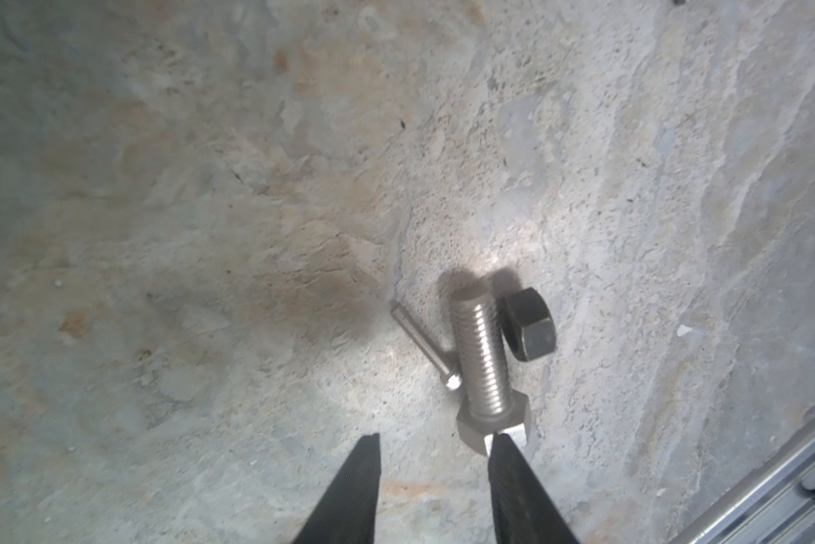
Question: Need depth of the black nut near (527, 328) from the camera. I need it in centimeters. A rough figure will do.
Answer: 11

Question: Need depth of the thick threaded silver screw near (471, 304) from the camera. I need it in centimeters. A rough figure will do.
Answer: 11

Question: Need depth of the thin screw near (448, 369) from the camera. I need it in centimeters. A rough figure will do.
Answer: 12

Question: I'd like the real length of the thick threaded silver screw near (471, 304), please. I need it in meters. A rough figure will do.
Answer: 0.04

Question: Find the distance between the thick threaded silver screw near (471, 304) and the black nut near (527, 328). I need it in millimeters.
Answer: 19

